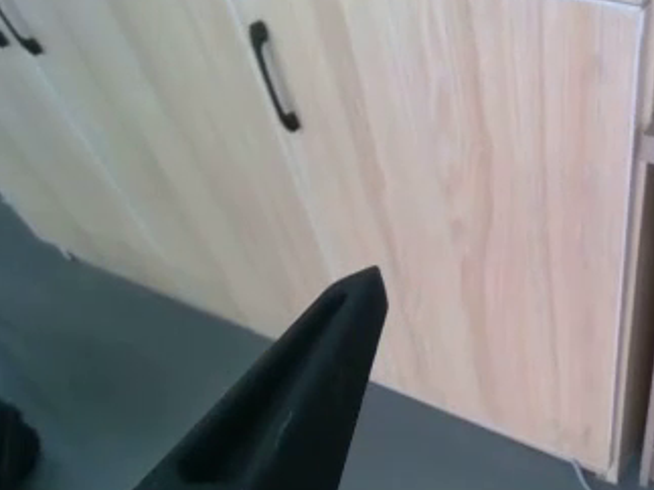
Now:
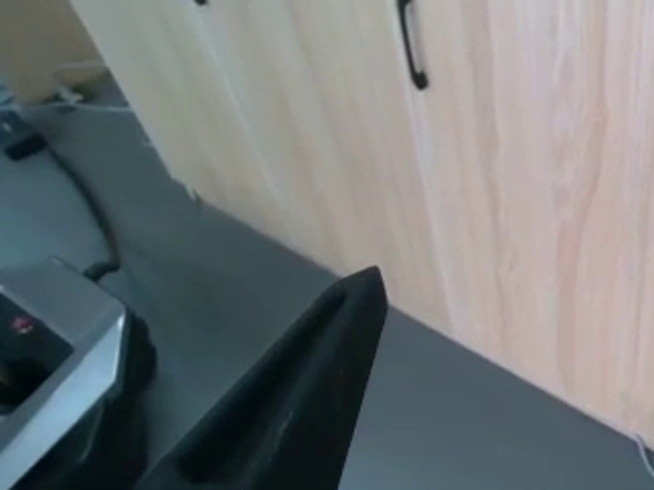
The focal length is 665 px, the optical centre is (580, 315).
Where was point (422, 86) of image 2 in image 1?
[293, 127]
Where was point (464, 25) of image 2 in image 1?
[328, 62]
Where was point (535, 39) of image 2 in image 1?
[405, 72]
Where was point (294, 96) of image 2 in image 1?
[158, 146]
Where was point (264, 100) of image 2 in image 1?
[126, 152]
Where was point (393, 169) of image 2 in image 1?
[278, 214]
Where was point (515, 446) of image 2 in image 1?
[447, 485]
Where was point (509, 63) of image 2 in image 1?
[381, 99]
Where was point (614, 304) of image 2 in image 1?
[528, 333]
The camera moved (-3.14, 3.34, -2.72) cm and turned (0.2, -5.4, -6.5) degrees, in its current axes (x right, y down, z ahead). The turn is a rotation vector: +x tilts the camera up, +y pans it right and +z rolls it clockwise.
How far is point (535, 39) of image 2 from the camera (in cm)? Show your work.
In image 1: (405, 72)
Lens distortion: small
With the camera's turn undone = (405, 72) rotated by (-0.2, 5.4, 6.5) degrees = (498, 65)
Shift in x = 498 − 535 = -37 px
Pixels from centre = 498 − 580 = -82 px
Depth = (focal length × move right − pixels from centre × move ahead) / shift = (665 × (-3.14) − (-82) × (-2.72)) / (-37) = (-2088.1 − 223.04) / (-37) = -2311.14 / (-37) = 62.5 cm
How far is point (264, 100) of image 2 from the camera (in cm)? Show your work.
In image 1: (126, 152)
Lens distortion: too large to triangulate
Estimated depth ≈ 90.2 cm
